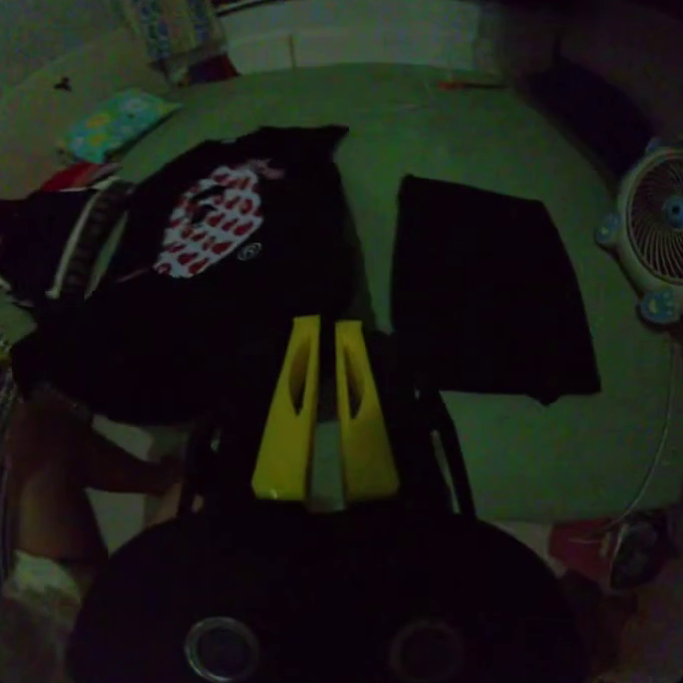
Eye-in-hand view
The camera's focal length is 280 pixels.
Measured in 3D, the distance from the spot at 316,105 to the spot at 515,174 is 79.1cm.
The spot at 562,161 is at a depth of 61.9cm.
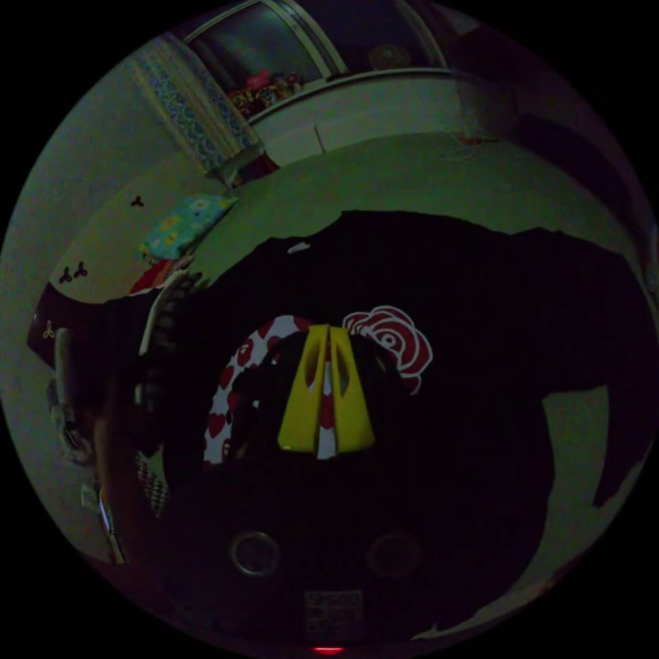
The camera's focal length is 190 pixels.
Measured in 3D, the distance from the spot at 187,413 to the spot at 287,316 is 30.5cm.
The spot at 394,203 is at a depth of 37.9cm.
